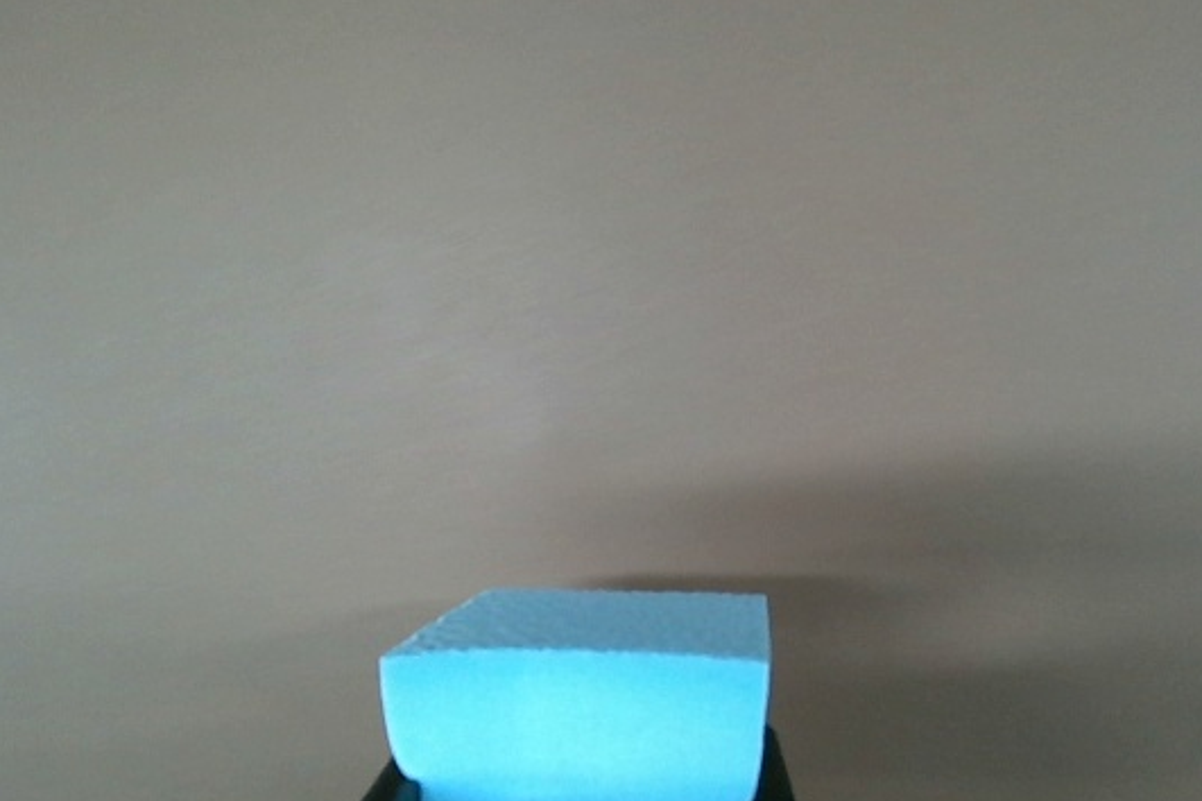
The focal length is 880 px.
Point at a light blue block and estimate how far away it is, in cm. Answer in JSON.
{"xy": [576, 731], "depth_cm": 12.8}
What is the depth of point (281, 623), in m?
0.241
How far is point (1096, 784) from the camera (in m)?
0.230
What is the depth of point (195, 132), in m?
0.239
